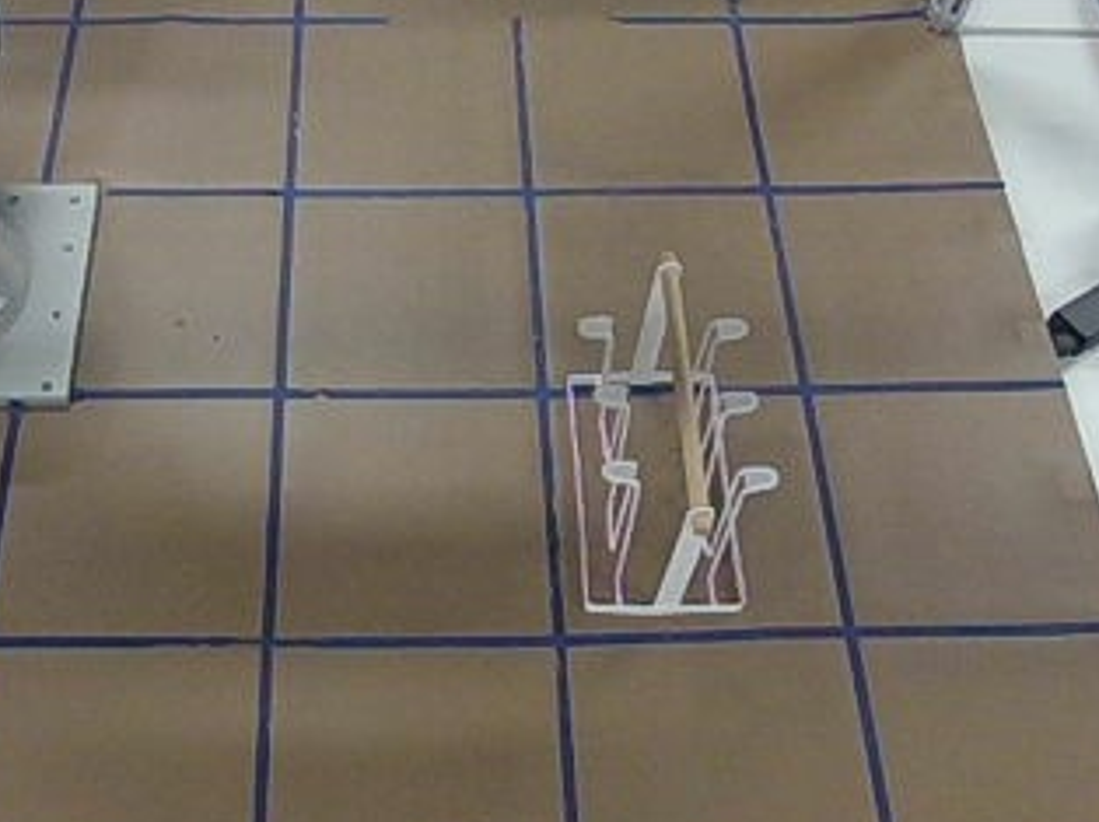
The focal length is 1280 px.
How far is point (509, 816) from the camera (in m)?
0.993
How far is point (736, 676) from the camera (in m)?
1.041
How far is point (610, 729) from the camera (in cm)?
102.3
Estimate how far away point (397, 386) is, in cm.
118.2
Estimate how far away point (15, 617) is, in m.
1.076
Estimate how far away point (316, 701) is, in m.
1.035
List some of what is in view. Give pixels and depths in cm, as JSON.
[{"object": "white wire cup rack", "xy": [663, 501], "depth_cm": 112.0}, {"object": "black power adapter", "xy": [1076, 327], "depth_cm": 127.5}]
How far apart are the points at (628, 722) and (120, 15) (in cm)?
94.4
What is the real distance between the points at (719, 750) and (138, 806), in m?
0.457
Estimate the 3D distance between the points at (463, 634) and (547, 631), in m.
0.070
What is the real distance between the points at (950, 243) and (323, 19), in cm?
69.9
